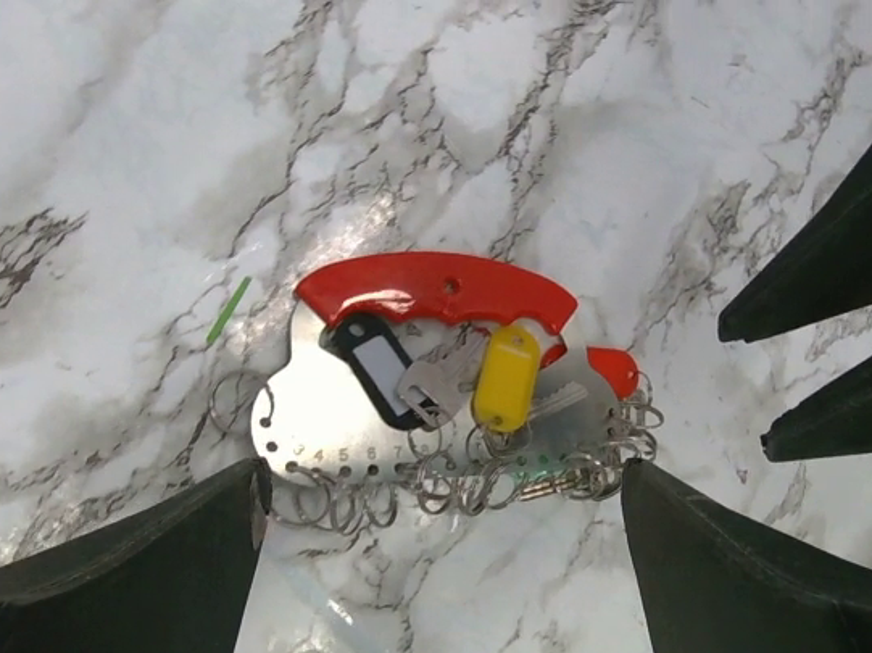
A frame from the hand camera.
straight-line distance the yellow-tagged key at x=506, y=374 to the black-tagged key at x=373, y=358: 5 centimetres
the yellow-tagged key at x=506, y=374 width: 2 centimetres
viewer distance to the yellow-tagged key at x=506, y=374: 25 centimetres
